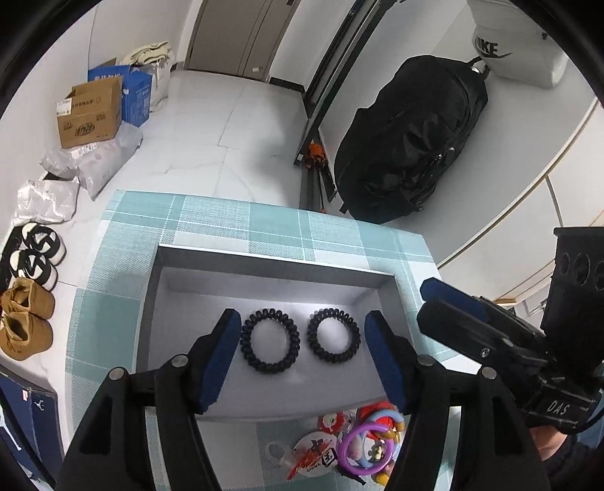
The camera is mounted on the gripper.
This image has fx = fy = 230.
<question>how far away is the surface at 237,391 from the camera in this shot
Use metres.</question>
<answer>0.142 m</answer>
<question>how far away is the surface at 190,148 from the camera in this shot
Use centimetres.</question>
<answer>88.1 cm</answer>
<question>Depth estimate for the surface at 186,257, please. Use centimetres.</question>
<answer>13.2 cm</answer>
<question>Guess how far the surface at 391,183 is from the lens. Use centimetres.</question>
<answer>44.0 cm</answer>
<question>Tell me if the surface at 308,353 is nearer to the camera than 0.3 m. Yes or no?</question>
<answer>yes</answer>
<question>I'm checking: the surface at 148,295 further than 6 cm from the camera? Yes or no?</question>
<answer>yes</answer>
